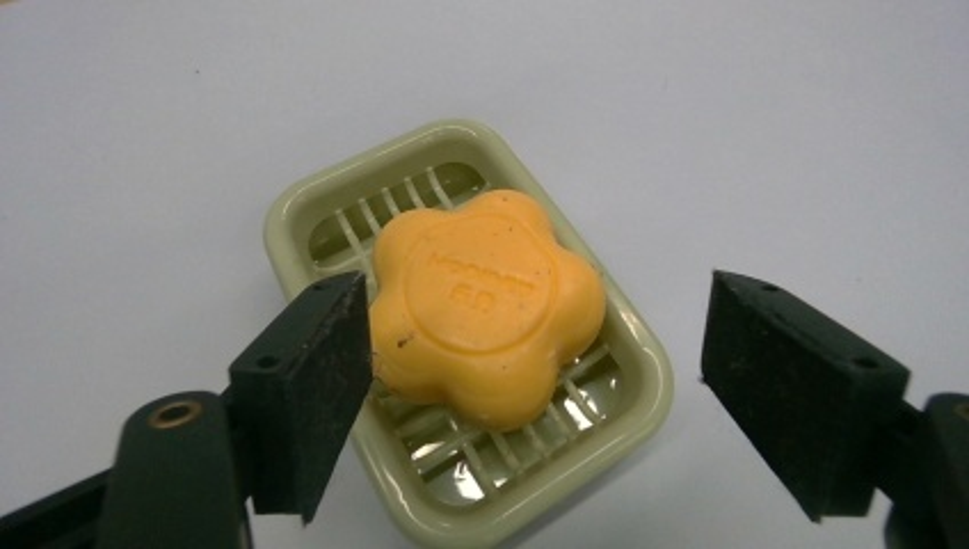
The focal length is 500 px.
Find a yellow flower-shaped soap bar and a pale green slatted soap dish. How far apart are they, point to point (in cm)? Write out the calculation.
Yellow flower-shaped soap bar: at (490, 305), depth ~ 12.0 cm
Pale green slatted soap dish: at (469, 481), depth ~ 14.0 cm
Offset across the image ~ 5.1 cm
Depth offset = 14.0 - 12.0 = 2.0 cm
Straight-line distance = sqrt(offset across the image**2 + depth offset**2) = sqrt(5.1**2 + 2.0**2) = 5.5 cm
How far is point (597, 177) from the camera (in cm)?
20.0
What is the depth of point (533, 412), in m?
0.119
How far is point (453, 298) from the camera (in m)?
0.120
